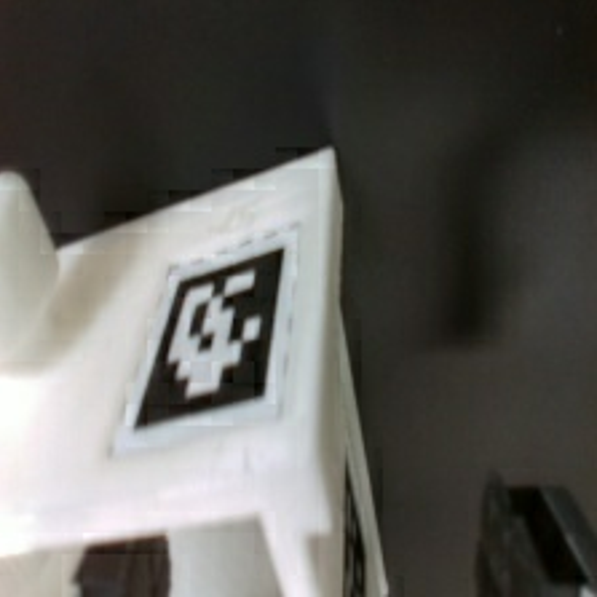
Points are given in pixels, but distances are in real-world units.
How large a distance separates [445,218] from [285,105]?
0.114 ft

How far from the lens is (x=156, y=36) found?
0.262 ft

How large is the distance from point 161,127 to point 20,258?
0.094 ft

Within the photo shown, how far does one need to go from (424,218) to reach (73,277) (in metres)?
0.074

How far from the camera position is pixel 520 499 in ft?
0.260

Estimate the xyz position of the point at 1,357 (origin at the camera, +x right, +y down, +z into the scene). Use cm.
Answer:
(-4.9, 0.5, 7.1)

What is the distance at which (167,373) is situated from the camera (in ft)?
0.217

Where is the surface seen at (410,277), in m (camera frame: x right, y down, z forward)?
(0.024, -0.003, 0.091)

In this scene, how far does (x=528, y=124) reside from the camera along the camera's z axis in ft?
0.253

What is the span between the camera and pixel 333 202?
3.05 inches

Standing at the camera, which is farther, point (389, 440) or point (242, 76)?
point (389, 440)

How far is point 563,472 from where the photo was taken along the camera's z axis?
0.106 m

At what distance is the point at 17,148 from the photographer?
0.301 feet

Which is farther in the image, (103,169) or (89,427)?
(103,169)

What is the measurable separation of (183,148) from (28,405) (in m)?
0.038

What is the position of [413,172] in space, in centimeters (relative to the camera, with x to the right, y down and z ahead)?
(2.3, -1.4, 8.3)

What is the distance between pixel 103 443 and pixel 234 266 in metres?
0.026

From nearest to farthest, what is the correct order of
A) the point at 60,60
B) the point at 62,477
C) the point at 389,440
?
the point at 62,477, the point at 60,60, the point at 389,440

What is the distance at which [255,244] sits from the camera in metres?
0.076

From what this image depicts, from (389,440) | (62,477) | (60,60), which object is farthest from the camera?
(389,440)

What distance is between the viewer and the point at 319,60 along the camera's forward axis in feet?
0.254
